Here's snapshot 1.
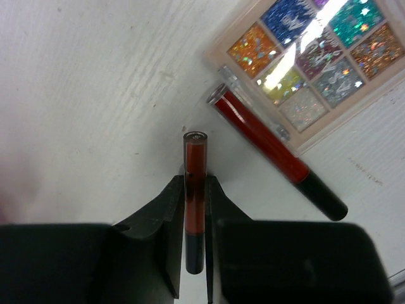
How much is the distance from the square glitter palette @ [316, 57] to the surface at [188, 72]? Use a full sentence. Between the square glitter palette @ [316, 57] and the surface at [188, 72], the distance is 6.0 cm.
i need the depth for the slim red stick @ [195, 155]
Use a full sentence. The slim red stick @ [195, 155] is at a depth of 12.9 cm.
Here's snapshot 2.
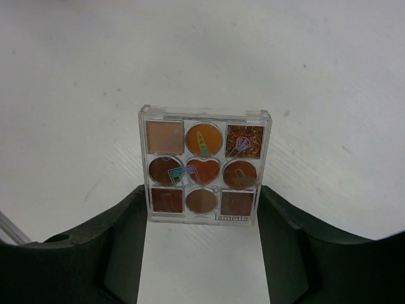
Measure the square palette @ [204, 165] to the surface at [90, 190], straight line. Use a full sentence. As the crow flies, the square palette @ [204, 165] to the surface at [90, 190] is 17.5 cm.
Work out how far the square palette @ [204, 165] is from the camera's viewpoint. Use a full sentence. The square palette @ [204, 165] appears at a camera distance of 13.4 cm.
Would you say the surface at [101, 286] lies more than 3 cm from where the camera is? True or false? true
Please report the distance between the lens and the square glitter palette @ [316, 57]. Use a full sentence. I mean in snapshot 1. From the lens, the square glitter palette @ [316, 57] is about 11.2 cm away.
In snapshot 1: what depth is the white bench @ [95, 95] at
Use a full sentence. In camera coordinates, the white bench @ [95, 95] has a depth of 13.0 cm.
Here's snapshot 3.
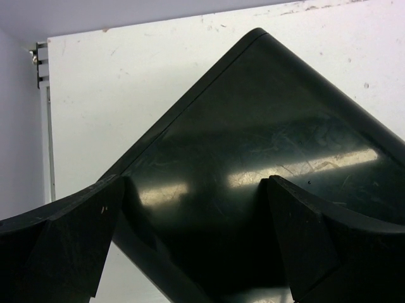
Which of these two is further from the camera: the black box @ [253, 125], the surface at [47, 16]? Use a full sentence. Measured from the camera, the farther of the black box @ [253, 125] and the surface at [47, 16] is the surface at [47, 16].
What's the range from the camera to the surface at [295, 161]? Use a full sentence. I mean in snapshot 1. The surface at [295, 161] appears at a camera distance of 13.3 cm.
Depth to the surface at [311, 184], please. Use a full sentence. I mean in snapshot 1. In camera coordinates, the surface at [311, 184] has a depth of 13.8 cm.
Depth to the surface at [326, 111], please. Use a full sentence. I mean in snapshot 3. The estimated depth of the surface at [326, 111] from the camera is 16.2 cm.
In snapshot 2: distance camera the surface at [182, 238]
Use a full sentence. The distance from the camera to the surface at [182, 238] is 24.2 cm.
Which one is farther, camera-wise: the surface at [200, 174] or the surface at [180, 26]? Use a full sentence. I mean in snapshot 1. Depth comparison of the surface at [200, 174] and the surface at [180, 26]: the farther is the surface at [200, 174].
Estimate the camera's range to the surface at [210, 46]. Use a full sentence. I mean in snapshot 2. From the lens, the surface at [210, 46] is about 24.6 cm away.
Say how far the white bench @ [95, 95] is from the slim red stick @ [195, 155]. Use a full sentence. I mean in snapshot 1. The real-world distance between the white bench @ [95, 95] and the slim red stick @ [195, 155] is approximately 6.2 cm.
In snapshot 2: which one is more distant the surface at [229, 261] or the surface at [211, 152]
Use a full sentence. From the camera's viewpoint, the farther of the surface at [229, 261] and the surface at [211, 152] is the surface at [229, 261].
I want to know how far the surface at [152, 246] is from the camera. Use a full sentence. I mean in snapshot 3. Relative to the camera, the surface at [152, 246] sits at a depth of 14.9 cm.
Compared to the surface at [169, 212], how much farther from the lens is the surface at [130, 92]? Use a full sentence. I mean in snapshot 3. Measured from the camera, the surface at [130, 92] sits behind the surface at [169, 212] by 21.7 cm.
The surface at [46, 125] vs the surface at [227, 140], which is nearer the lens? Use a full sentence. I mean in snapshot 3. Of the surface at [46, 125] and the surface at [227, 140], nearest the camera position is the surface at [227, 140].
